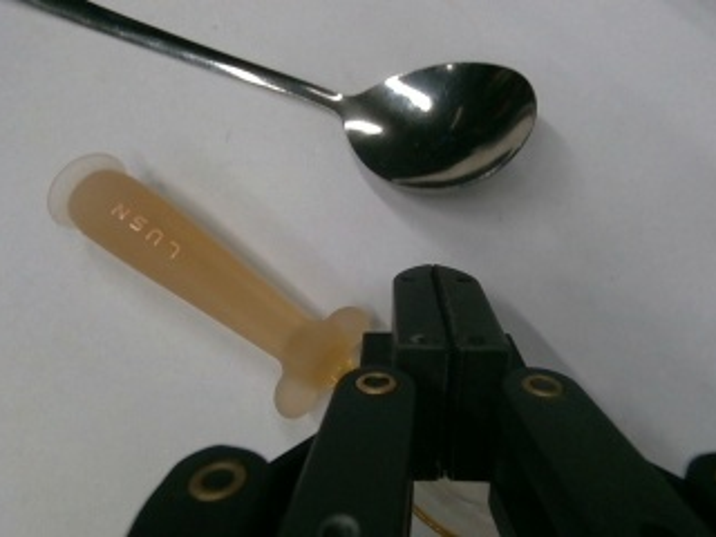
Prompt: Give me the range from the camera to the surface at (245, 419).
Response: 110 mm

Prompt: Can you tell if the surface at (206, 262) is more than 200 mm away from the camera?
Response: no

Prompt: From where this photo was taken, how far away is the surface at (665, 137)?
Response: 117 mm

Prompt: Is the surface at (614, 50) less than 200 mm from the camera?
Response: yes

